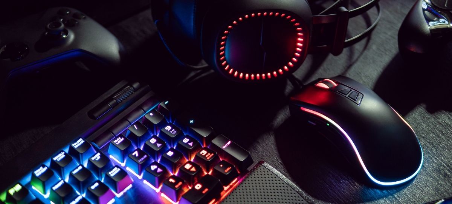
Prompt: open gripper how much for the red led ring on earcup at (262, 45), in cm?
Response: 7.2 cm

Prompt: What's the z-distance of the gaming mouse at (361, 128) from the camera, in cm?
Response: 37.6 cm

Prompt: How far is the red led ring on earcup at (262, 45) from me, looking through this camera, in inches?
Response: 15.5 in

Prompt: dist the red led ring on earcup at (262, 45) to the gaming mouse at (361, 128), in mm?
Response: 99 mm

